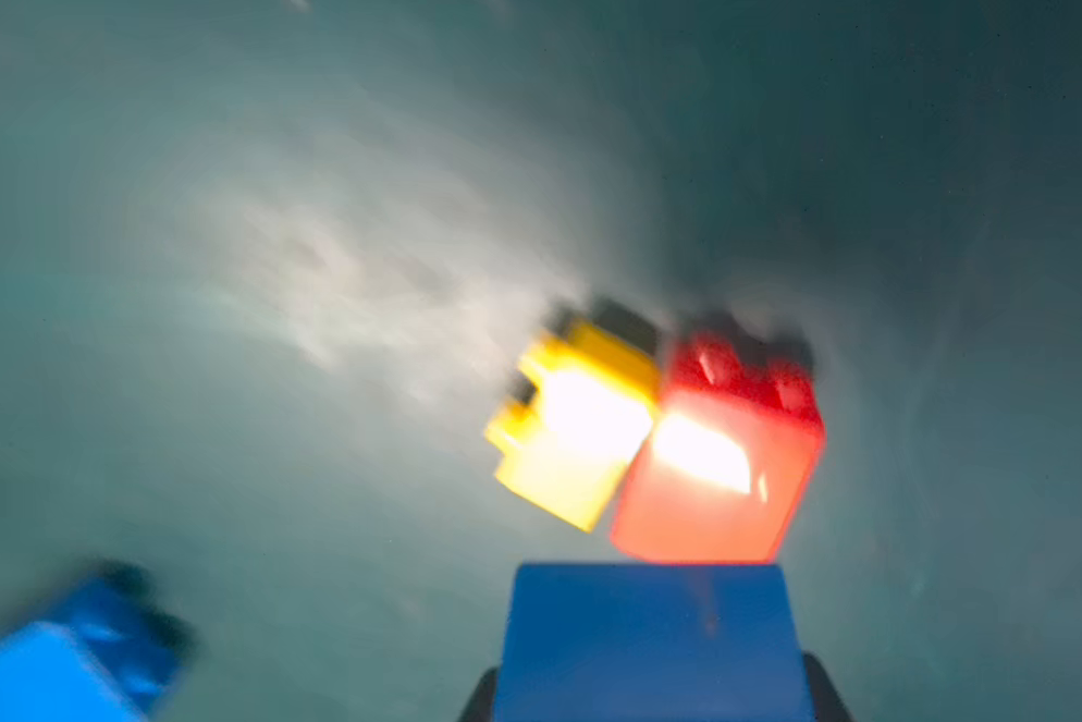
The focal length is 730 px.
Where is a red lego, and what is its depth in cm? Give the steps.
Pixel: (710, 496)
Opposite edges: (651, 436), (802, 493)
Size in pixels = sqrt((802 - 651)^2 + (493 - 436)^2) = 161 px
Actual size: about 3.3 cm
Depth = focal length * actual size / size in pixels = 730 * 3.3 / 161 = 15.0 cm
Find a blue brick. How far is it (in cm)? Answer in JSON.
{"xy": [64, 686], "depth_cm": 17.0}
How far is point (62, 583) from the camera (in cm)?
18.1
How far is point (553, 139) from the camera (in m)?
0.14
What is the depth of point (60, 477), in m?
0.17
